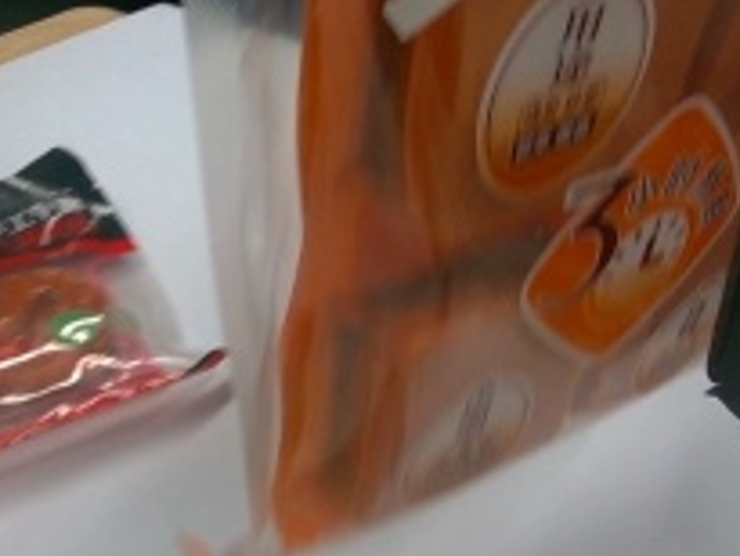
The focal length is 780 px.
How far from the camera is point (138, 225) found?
356 millimetres

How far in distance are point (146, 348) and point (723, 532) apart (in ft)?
0.672

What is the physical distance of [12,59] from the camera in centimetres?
50.1

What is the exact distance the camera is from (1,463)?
0.800 ft

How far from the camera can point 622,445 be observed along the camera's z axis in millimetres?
297

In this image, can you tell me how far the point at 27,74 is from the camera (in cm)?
46.2

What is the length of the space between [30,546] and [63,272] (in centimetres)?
10.6

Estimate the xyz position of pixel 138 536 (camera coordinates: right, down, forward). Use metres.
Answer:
(-0.070, 0.078, 0.234)

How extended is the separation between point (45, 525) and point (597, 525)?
17.6 cm

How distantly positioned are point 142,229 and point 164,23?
26.6 centimetres

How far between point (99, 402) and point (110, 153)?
0.192m

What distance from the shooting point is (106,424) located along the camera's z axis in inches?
10.38

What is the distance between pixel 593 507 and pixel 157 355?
6.22 inches

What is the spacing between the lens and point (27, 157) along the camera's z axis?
38.8 centimetres

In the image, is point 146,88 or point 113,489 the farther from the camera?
point 146,88

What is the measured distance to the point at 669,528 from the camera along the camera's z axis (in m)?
0.272

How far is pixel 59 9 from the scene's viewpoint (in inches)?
52.71

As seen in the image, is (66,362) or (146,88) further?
(146,88)

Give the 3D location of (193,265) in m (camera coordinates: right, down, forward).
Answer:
(-0.079, -0.006, 0.340)

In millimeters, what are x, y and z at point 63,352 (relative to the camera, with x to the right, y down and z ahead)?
(-105, 25, 259)
